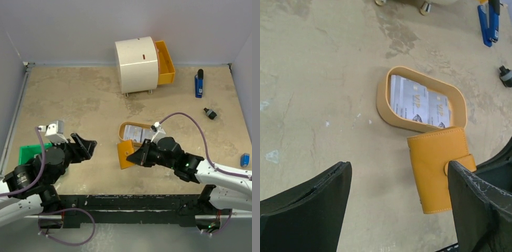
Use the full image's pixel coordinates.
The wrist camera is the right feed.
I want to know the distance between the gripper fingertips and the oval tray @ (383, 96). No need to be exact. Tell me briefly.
I estimate 9 inches.
